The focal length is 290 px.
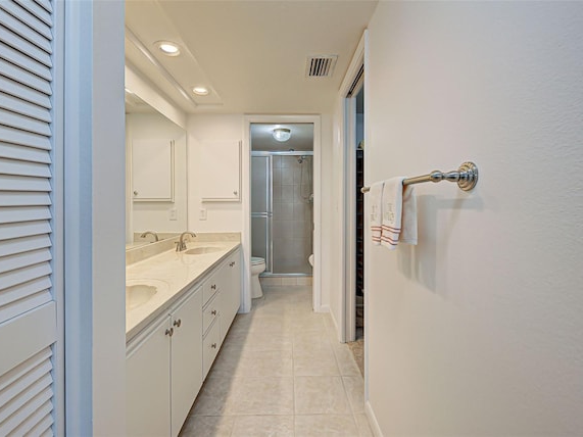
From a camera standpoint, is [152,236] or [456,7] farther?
[152,236]

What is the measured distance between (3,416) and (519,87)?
42.3 inches

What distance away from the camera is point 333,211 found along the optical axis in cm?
310

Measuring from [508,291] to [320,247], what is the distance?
268 cm

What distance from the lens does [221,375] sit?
6.72 feet

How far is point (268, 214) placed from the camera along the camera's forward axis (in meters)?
4.70

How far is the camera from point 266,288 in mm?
4325

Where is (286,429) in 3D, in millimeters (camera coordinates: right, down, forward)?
(-27, 1140, 1556)

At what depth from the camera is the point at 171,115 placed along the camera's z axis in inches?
108

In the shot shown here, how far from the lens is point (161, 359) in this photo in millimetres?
1192

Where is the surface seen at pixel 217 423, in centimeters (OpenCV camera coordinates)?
(-41, 114, 160)

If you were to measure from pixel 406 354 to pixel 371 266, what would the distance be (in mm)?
551

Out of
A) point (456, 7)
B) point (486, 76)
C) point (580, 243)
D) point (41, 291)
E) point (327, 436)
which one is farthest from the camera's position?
point (327, 436)

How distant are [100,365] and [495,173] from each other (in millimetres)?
953

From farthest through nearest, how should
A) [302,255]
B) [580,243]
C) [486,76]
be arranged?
[302,255]
[486,76]
[580,243]

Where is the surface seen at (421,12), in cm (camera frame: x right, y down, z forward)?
(45, -71, 98)

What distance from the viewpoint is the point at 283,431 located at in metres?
1.54

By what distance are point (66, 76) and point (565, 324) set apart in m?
1.01

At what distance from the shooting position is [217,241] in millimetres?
3238

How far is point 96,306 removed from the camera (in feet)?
1.99

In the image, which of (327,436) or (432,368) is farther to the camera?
(327,436)

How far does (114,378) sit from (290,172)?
4.21 meters

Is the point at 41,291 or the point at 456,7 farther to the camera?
the point at 456,7
